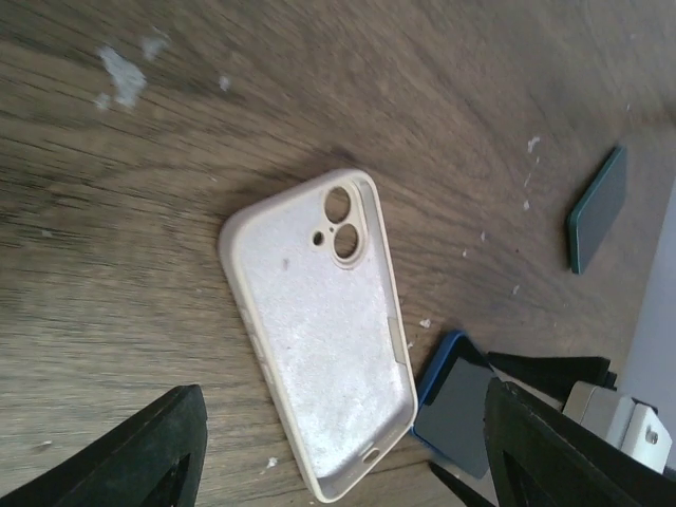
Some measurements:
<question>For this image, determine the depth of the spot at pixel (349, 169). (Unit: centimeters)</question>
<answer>around 19 cm</answer>
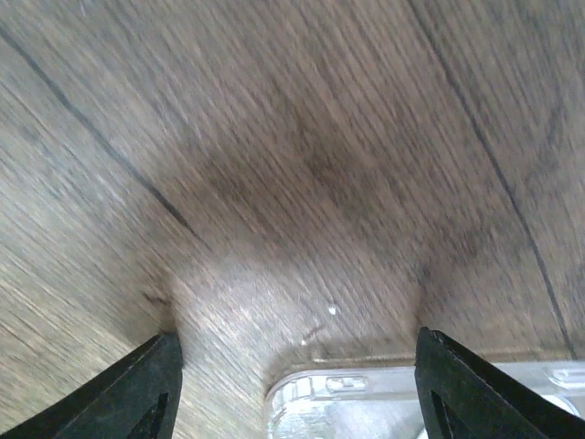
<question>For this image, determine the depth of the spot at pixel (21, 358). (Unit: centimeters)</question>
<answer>around 9 cm</answer>
